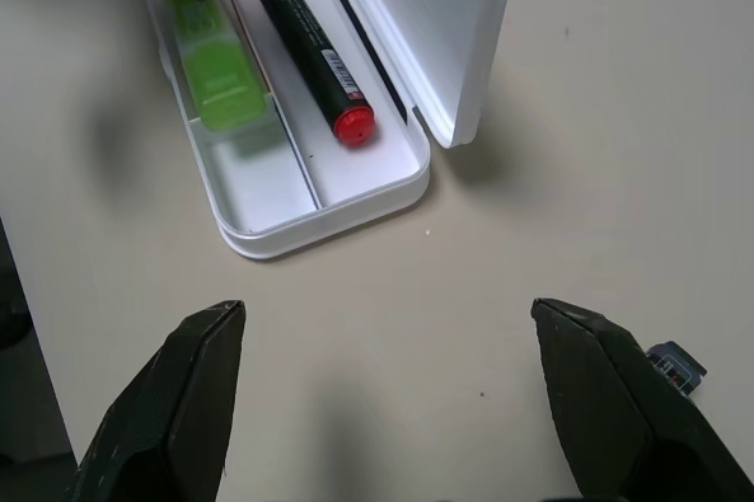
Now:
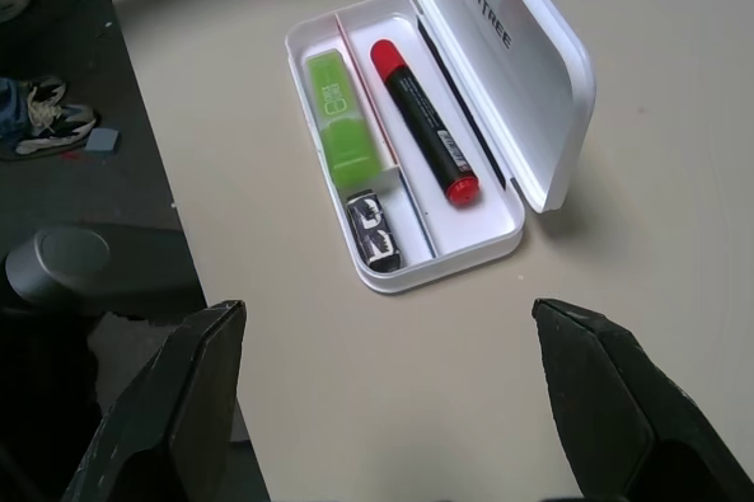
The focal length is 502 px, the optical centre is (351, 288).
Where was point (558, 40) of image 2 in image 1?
out of view
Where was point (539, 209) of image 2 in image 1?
[447, 144]
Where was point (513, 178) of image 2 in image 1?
[415, 107]
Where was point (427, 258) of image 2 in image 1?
[310, 211]
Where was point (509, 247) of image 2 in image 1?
[413, 194]
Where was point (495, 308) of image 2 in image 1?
[397, 272]
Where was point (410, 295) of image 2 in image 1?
[288, 261]
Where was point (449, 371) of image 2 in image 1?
[341, 356]
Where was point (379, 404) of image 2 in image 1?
[251, 405]
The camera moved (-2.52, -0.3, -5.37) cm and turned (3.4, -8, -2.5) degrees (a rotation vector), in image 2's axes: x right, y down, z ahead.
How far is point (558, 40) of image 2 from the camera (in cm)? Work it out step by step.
In image 1: out of view, so can't triangulate
Depth by eye ≈ 16.9 cm
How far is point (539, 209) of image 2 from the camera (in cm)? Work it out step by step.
In image 1: (447, 144)
Lens distortion: small
With the camera's turn undone = (447, 144) rotated by (-3.4, 8, 2.5) degrees = (526, 177)
Disparity in y = 177 - 209 = -32 px
Pixels from centre = 177 - 288 = -111 px
Depth = (focal length · move down - pixels from centre · move ahead) / disparity = (502 · (-0.3) - (-111) · (-5.37)) / (-32) = (-150.6 - 596.07) / (-32) = -746.67 / (-32) = 23.3 cm
